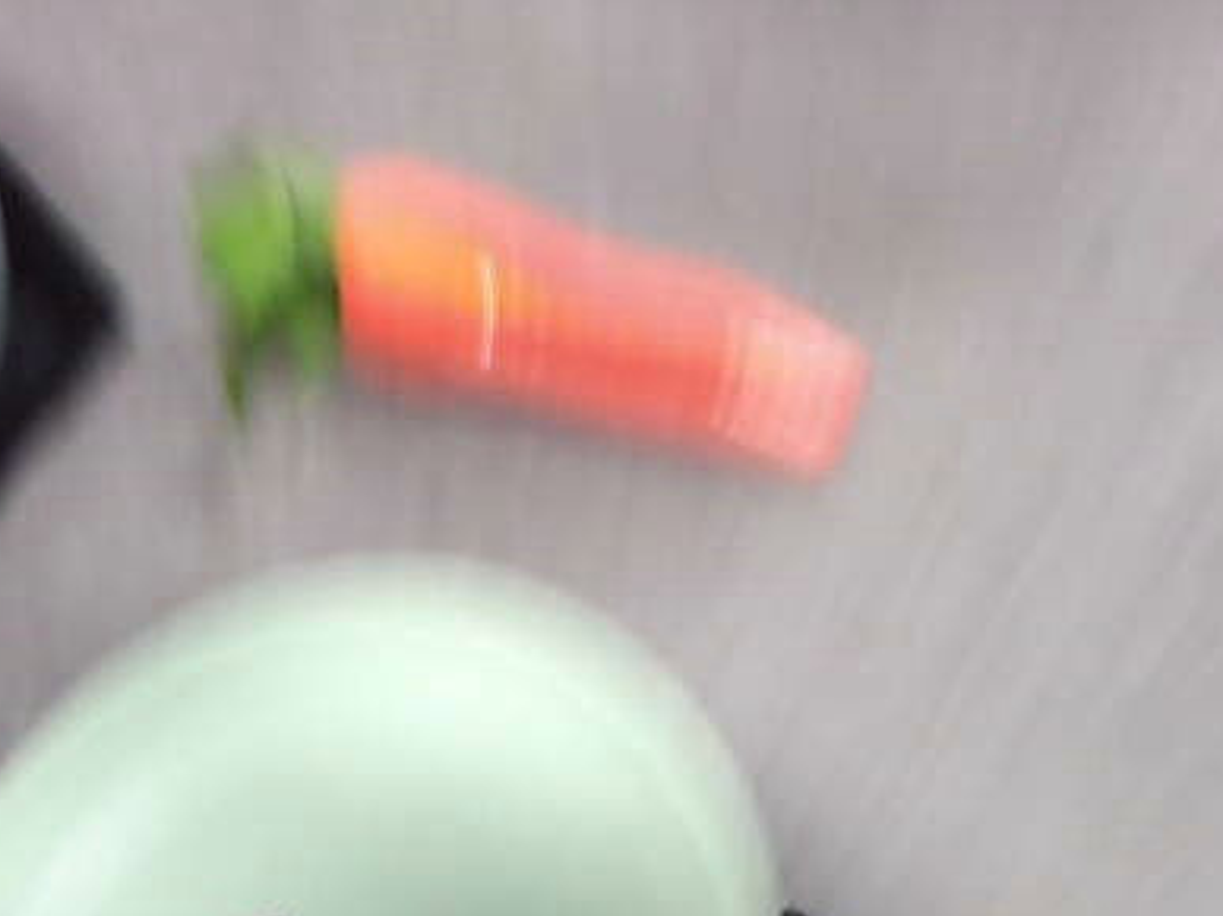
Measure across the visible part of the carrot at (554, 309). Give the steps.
Actual size ≈ 17.2 cm
Edge pixels: (206, 270), (853, 343)
Apparent size = √((853 − 206)² + (343 − 270)²) = 651 px
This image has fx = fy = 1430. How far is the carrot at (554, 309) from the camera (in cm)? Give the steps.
Depth = focal length × actual size ÷ apparent size = 1430 × 17.2 ÷ 651 = 37.8 cm
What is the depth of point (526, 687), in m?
0.342
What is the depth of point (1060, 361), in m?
0.341
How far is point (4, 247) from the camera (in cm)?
39.4
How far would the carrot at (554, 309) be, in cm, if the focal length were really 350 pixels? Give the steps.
Depth = focal length × actual size ÷ apparent size = 350 × 17.2 ÷ 651 = 9.2 cm
